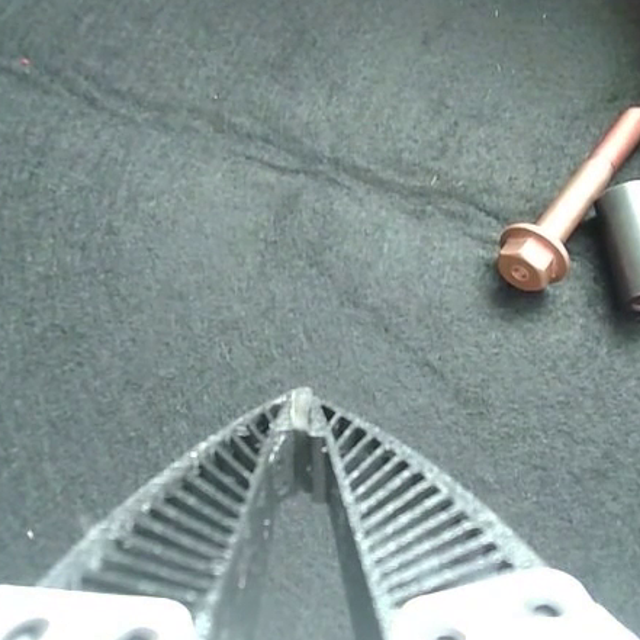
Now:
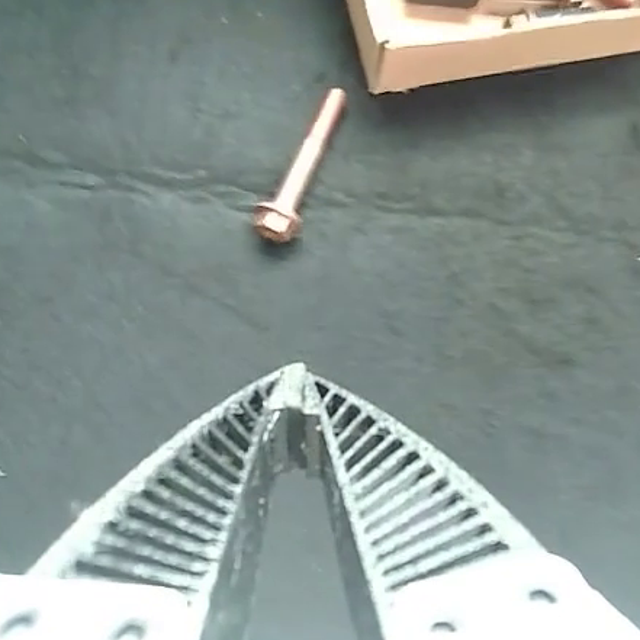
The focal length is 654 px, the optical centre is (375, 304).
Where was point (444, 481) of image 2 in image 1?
on the gripper
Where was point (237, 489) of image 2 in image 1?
on the gripper
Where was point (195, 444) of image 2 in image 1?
on the gripper
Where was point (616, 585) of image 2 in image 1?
out of view
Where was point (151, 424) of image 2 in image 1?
hidden
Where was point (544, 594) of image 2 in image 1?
on the gripper
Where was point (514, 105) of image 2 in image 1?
out of view
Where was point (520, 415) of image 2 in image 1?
out of view
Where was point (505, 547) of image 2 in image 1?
on the gripper
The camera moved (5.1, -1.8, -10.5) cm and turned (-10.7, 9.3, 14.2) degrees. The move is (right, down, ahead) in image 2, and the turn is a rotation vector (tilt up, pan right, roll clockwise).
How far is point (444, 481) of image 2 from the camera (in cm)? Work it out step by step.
Same point in image 1: it moves with the camera, so can't triangulate
Depth ≈ 10.2 cm
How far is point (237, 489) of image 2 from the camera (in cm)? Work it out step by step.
Same point in image 1: it moves with the camera, so can't triangulate
Depth ≈ 10.0 cm
